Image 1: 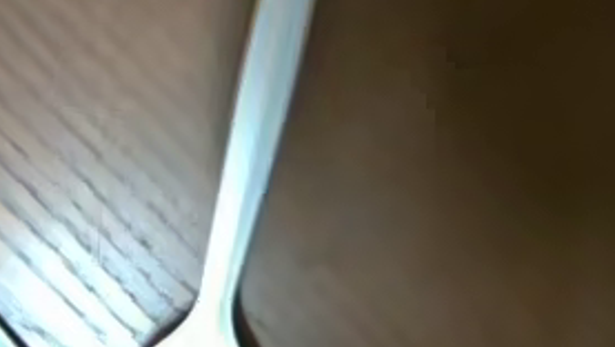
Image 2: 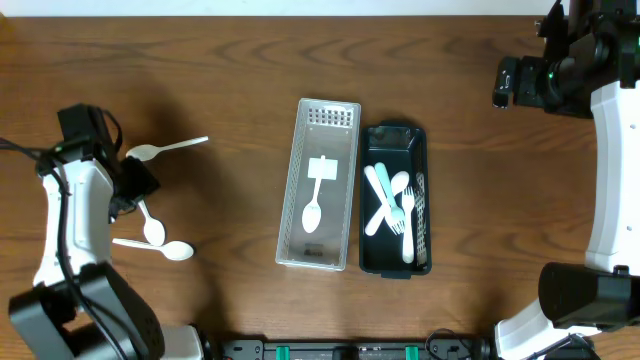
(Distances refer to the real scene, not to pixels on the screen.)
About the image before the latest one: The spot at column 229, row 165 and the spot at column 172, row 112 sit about 0.019 m from each other.
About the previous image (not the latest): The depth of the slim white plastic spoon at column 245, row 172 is 0.175 m.
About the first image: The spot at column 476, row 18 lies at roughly 0.174 m from the camera.
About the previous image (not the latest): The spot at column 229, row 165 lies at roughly 0.175 m from the camera.
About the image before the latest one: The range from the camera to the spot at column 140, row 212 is 0.176 m.
